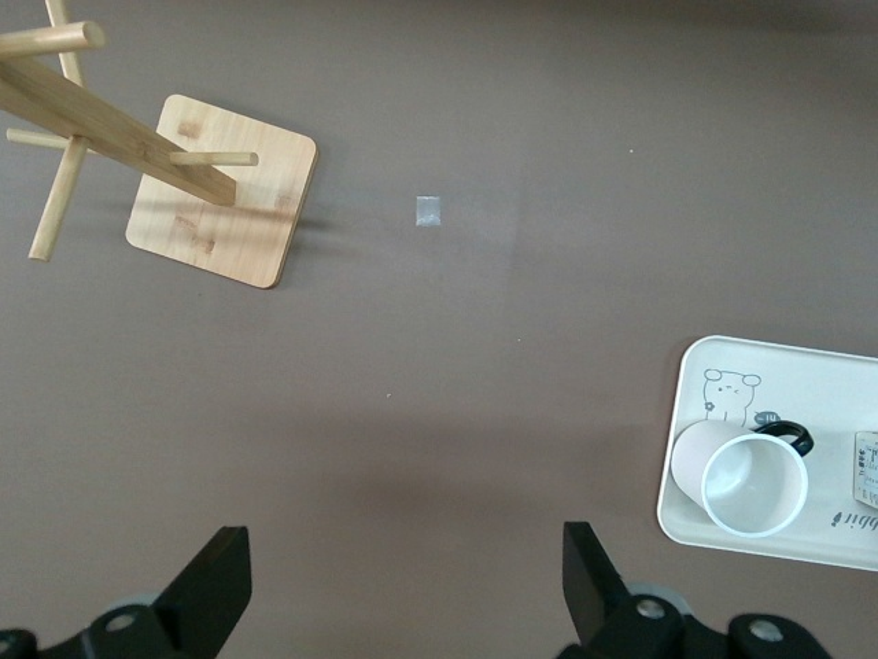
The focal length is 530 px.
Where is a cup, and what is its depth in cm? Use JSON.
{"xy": [745, 477], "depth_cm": 55.2}
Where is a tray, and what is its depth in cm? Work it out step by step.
Pixel: (821, 390)
Endpoints: (764, 555), (794, 347)
Span in pixels = √((794 - 764)² + (555 - 347)²) = 210 px
Real span ≈ 22.0 cm
Distance from the camera = focal length · real span / span in pixels = 530 · 22.0 / 210 = 55.5 cm
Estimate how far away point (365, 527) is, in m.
0.556
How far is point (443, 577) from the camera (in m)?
0.558
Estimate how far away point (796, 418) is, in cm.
55.0
